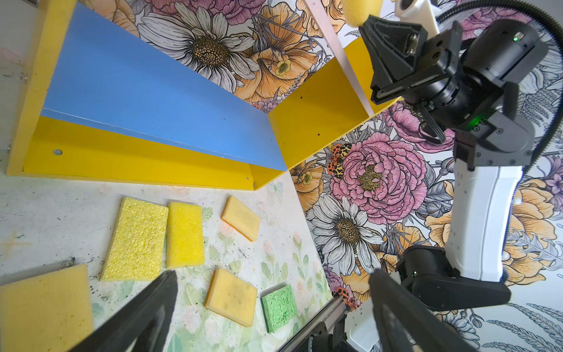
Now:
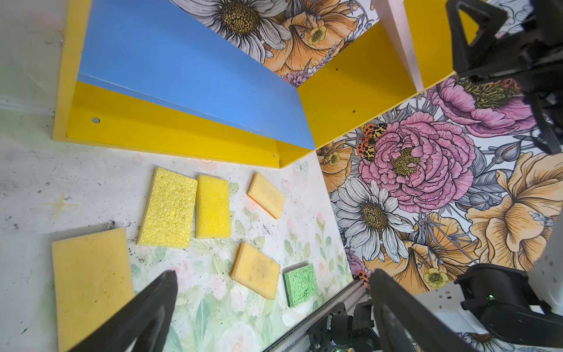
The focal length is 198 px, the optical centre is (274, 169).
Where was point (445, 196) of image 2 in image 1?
[406, 206]
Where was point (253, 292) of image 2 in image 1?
[230, 321]
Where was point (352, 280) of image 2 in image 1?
[331, 297]
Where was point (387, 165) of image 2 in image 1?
[355, 181]
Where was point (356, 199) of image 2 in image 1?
[329, 216]
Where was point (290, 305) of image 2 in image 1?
[269, 331]
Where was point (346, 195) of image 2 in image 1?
[320, 213]
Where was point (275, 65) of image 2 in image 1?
[246, 94]
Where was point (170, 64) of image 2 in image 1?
[139, 97]
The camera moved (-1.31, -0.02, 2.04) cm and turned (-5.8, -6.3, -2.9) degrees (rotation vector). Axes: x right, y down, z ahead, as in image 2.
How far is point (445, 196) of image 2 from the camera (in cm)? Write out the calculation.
Match in image 1: (406, 206)
Lens distortion: small
Corrected for the turn = (406, 206) rotated by (5.8, 6.3, 2.9) degrees = (436, 195)
Parallax in x = 436 - 445 = -9 px, too small to triangulate
Depth by eye ~ 66.3 cm
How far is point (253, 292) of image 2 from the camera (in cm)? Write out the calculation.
Match in image 1: (230, 321)
Lens distortion: small, but non-square pixels can throw off triangulation
Depth by eye ~ 41.9 cm
